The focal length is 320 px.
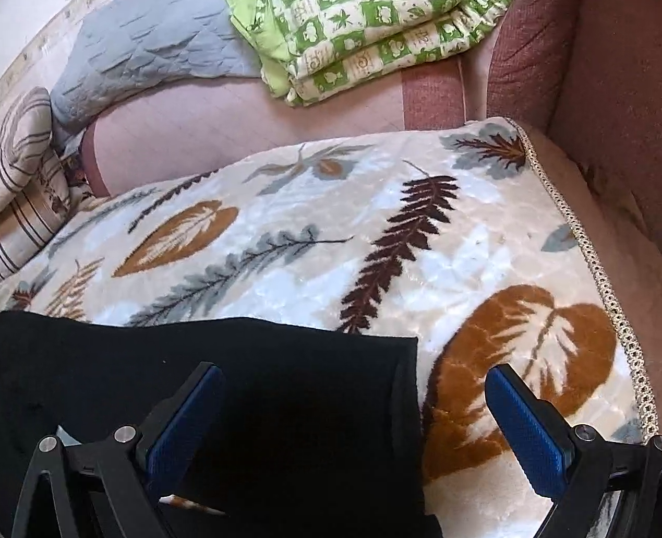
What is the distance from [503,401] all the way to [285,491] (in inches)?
4.21

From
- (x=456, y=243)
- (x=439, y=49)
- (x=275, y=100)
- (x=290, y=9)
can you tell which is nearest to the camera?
(x=456, y=243)

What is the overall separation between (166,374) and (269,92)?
425 millimetres

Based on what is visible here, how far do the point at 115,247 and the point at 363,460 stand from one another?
40.1cm

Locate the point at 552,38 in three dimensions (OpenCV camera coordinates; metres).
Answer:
(0.331, -0.361, 0.308)

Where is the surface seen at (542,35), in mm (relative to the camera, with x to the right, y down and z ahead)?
(314, -362, 310)

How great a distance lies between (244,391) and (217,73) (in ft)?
1.576

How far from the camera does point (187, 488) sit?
0.128 metres

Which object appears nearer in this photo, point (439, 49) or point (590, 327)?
point (590, 327)

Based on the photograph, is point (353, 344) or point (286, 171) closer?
point (353, 344)

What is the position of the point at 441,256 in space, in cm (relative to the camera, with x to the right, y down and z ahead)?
(8.8, -1.0, 24.6)

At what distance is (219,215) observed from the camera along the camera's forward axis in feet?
1.183

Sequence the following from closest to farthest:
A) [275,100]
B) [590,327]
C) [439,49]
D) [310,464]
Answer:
1. [310,464]
2. [590,327]
3. [439,49]
4. [275,100]

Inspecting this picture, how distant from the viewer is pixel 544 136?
1.210ft

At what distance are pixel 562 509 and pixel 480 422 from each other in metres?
0.123

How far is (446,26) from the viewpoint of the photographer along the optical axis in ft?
1.106

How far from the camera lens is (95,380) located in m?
0.187

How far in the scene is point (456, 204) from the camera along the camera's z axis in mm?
290

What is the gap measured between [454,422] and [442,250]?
0.142 metres

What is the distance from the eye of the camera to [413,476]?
0.126 metres

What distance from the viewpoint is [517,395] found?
8.1 centimetres

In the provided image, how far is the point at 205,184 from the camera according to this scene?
444 millimetres

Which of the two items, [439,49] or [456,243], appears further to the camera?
[439,49]
